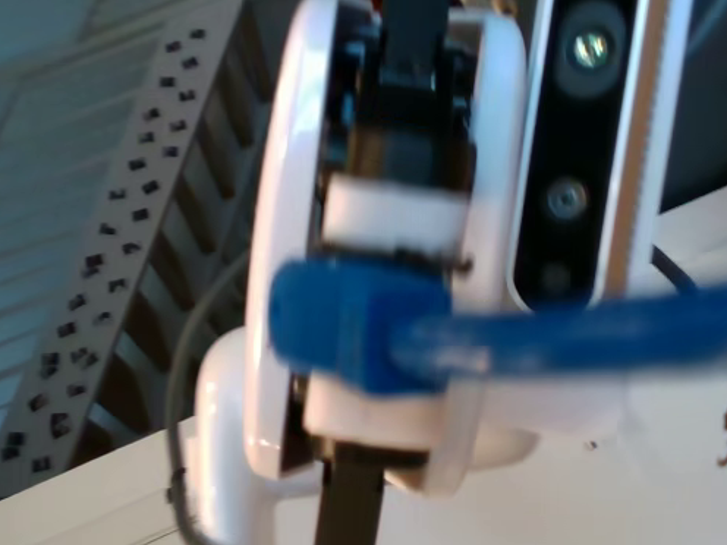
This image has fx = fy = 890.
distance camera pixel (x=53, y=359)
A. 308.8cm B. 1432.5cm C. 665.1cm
A
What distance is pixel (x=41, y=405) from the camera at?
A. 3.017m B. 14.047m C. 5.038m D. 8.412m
A
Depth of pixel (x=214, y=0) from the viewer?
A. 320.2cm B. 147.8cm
A
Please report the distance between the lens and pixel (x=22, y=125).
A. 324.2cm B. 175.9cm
A
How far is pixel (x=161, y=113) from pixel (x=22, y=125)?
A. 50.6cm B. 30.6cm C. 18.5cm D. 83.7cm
A
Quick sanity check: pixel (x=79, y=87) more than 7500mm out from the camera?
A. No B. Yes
A
